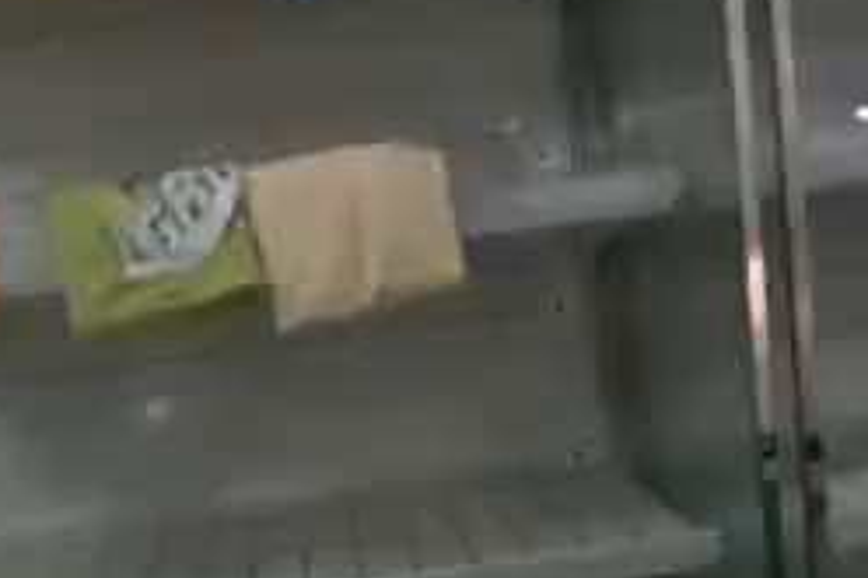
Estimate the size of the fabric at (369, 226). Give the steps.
True span ≈ 18.9 cm
Endpoints: (261, 250), (452, 209)
Span in the image = √((452 − 261)² + (250 − 209)²) = 195 px
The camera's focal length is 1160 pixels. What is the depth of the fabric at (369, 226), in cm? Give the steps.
Depth = focal length × true span ÷ span in the image = 1160 × 18.9 ÷ 195 = 112.4 cm
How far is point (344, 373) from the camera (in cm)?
151.2
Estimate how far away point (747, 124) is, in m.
1.011
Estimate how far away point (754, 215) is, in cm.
102.7
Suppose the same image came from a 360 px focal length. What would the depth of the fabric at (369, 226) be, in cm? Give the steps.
Depth = focal length × true span ÷ span in the image = 360 × 18.9 ÷ 195 = 34.9 cm
